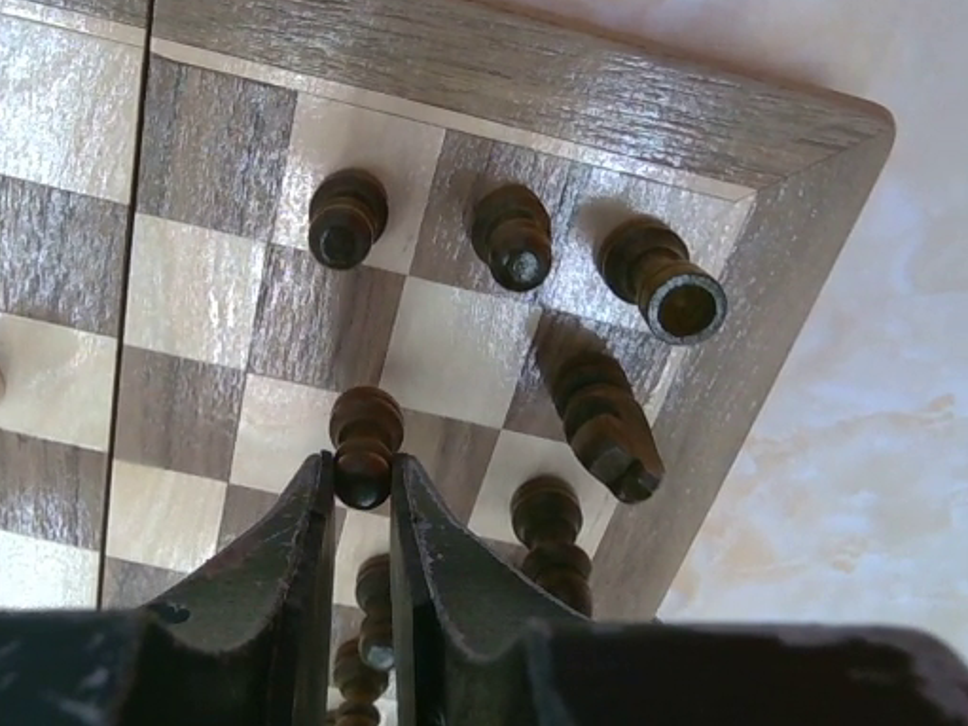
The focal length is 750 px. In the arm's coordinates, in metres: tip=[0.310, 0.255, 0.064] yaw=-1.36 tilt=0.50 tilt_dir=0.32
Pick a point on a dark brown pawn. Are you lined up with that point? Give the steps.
Dark brown pawn: pixel (366, 417)
Where the gripper would land: (365, 472)
Gap right in the image ≈ 0.000 m
Gap up in the image ≈ 0.008 m
Image right, in the arm's axes = (cos(yaw), sin(yaw)) = (cos(-1.36), sin(-1.36)) = (0.209, -0.978)
Image up, in the arm's axes = (-sin(yaw), cos(yaw)) = (0.978, 0.209)
Move = gap right × image right + gap up × image up = 0.000 × (0.209, -0.978) + 0.008 × (0.978, 0.209) = (0.008, 0.002) m
New position = tip + move = (0.310, 0.255) + (0.008, 0.002) = (0.318, 0.257) m
Length of the move = √(0.008² + 0.002²) = 0.008 m
Lined up (within 0.02 m)? 0.008 < 0.02, so yes
